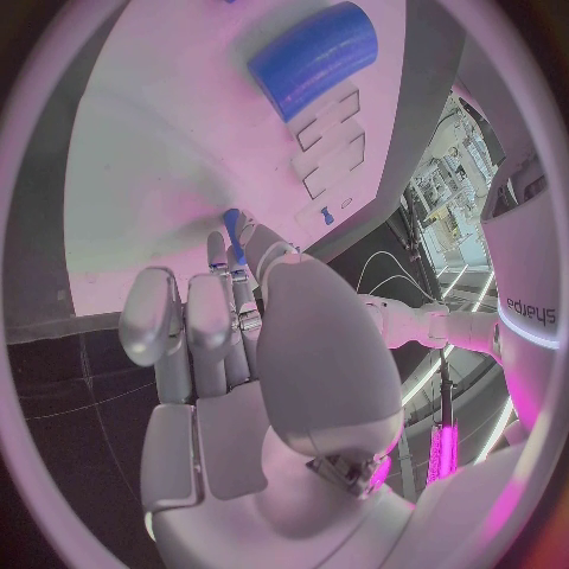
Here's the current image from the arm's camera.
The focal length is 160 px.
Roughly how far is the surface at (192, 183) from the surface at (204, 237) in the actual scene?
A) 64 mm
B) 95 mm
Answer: A)
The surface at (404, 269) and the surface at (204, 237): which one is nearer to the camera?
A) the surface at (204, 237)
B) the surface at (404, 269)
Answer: A)
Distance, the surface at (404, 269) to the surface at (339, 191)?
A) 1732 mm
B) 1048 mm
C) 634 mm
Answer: C)
